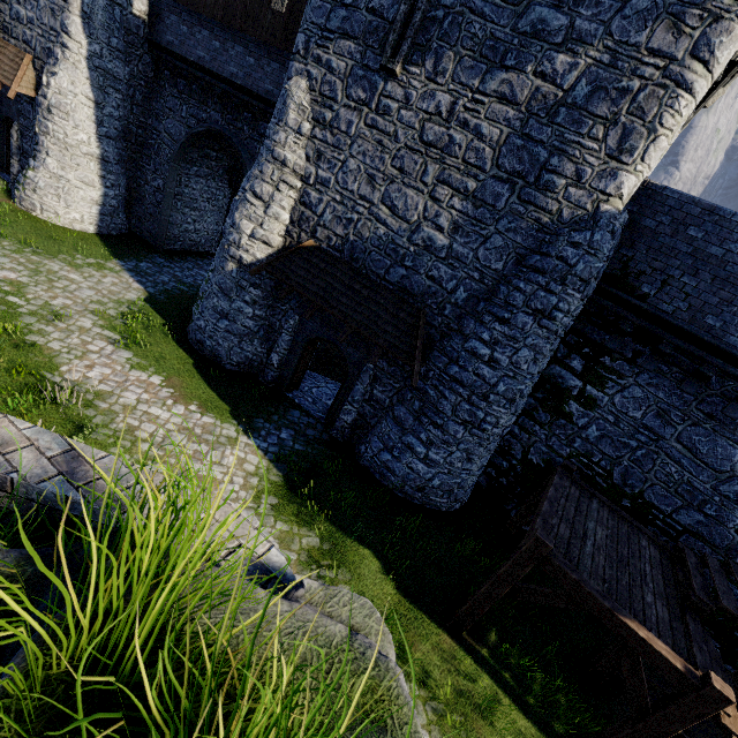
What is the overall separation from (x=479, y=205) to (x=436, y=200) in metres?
1.13

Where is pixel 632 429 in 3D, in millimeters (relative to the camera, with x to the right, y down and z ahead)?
(7314, 1680, 10242)

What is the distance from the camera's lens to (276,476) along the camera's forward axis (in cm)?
1006

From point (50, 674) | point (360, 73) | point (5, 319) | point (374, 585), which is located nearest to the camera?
point (50, 674)

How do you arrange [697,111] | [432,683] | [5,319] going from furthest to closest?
[697,111], [5,319], [432,683]

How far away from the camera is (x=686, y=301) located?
888 centimetres

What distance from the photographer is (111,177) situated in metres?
17.2

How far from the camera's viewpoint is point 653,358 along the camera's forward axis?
381 inches

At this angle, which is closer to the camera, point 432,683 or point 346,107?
point 432,683

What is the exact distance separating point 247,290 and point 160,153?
1099 centimetres

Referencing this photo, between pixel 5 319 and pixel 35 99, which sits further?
pixel 35 99

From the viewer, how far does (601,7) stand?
24.7ft

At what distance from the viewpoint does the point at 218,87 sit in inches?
592

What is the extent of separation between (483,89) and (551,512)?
978 centimetres

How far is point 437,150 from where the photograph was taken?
31.0ft

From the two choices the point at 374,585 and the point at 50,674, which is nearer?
the point at 50,674

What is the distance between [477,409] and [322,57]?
1053cm

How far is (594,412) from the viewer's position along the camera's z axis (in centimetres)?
1071

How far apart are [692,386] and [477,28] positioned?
10053mm

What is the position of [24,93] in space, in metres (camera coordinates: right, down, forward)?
(-13.98, -11.17, 14.98)

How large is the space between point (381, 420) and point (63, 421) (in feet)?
26.9

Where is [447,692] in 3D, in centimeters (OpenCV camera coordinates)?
(151, 617, 704)

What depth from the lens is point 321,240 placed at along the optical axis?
37.6 ft
